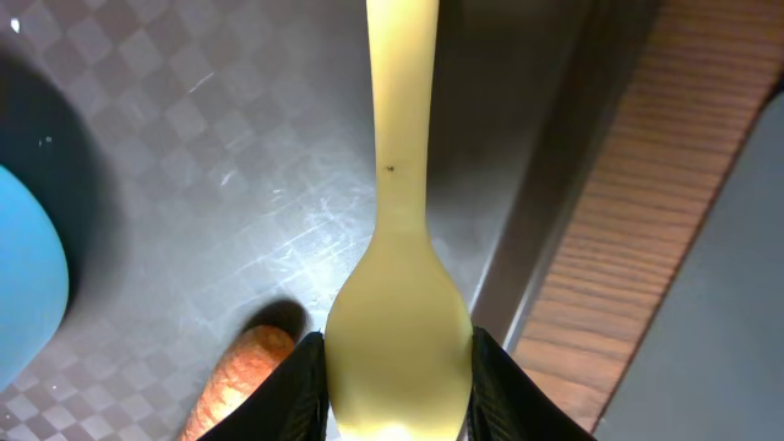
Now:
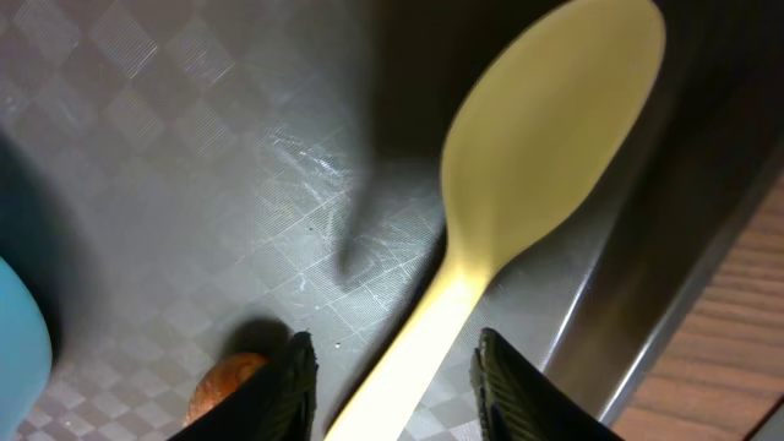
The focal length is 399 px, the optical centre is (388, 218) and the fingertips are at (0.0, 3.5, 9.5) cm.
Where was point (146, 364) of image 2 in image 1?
[147, 324]
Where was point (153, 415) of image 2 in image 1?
[139, 377]
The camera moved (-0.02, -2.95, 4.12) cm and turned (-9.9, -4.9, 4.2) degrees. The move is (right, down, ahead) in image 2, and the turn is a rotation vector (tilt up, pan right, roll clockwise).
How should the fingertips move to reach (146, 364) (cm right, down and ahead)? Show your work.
In image 1: (147, 324)
Lens distortion: small
Corrected for the turn = (147, 324) rotated by (9.9, 4.9, -4.2) degrees = (203, 264)
Parallax in y = 264 − 364 = -100 px
Pixels from centre = 264 − 218 = 46 px
Depth = (focal length × move down − pixels from centre × move ahead) ÷ parallax = (399 × (-2.95) − 46 × 4.12) ÷ (-100) = (-1177.05 − 189.52) ÷ (-100) = -1366.57 ÷ (-100) = 13.7 cm
Right of the camera = (x − centre x) × depth ÷ focal length = (146 − 388) × 13.7 ÷ 399 = -8.3 cm
Down from the camera = (y − centre y) × depth ÷ focal length = (364 − 218) × 13.7 ÷ 399 = 5.0 cm
From the fingertips = (right, down, depth) − fingertips = (-8.3, 5.0, 13.7) − (0.0, 3.5, 9.5) = (-8.3, 1.5, 4.2) cm
Between the fingers? no
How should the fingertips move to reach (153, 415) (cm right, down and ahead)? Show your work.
In image 1: (139, 377)
Lens distortion: small
Corrected for the turn = (139, 377) rotated by (9.9, 4.9, -4.2) degrees = (204, 311)
Parallax in y = 311 − 415 = -104 px
Pixels from centre = 311 − 218 = 93 px
Depth = (focal length × move down − pixels from centre × move ahead) ÷ parallax = (399 × (-2.95) − 93 × 4.12) ÷ (-104) = (-1177.05 − 383.16) ÷ (-104) = -1560.21 ÷ (-104) = 15.0 cm
Right of the camera = (x − centre x) × depth ÷ focal length = (153 − 388) × 15.0 ÷ 399 = -8.8 cm
Down from the camera = (y − centre y) × depth ÷ focal length = (415 − 218) × 15.0 ÷ 399 = 7.4 cm
From the fingertips = (right, down, depth) − fingertips = (-8.8, 7.4, 15.0) − (0.0, 3.5, 9.5) = (-8.8, 3.9, 5.5) cm
Between the fingers? no
